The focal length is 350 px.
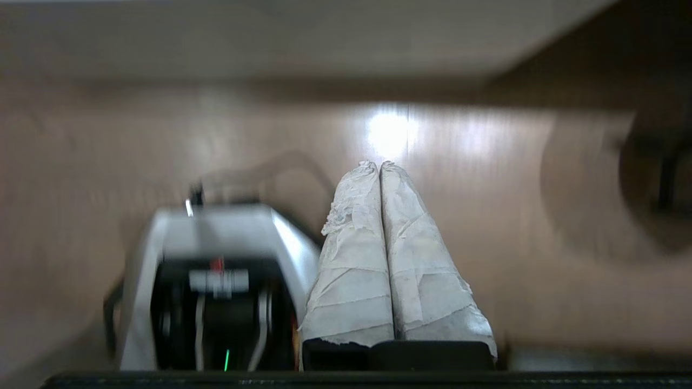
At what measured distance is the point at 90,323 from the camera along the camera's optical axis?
1.027m

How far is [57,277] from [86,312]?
0.441 feet

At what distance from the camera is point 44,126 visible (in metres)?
0.972

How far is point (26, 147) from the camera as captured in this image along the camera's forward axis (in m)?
0.983

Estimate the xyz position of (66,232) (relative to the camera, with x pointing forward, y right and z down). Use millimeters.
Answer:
(1009, -833, 105)

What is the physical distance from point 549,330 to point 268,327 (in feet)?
2.445

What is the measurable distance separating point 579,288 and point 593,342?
0.159 meters

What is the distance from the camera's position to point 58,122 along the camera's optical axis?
3.173ft

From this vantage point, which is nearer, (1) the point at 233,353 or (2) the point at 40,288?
(1) the point at 233,353

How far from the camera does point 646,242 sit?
0.879 meters

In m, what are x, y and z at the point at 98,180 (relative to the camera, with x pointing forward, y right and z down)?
(0.980, -0.715, -0.048)

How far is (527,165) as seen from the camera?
875mm

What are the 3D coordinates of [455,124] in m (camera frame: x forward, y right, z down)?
(0.878, 0.269, -0.183)

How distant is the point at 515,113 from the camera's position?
0.861 m

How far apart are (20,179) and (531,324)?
151.0 cm

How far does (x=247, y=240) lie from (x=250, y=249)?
0.022m

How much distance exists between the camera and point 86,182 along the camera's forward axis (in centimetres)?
98.4

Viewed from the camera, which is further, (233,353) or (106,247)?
(106,247)

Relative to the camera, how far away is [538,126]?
2.824 feet

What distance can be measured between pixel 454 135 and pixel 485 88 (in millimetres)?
137
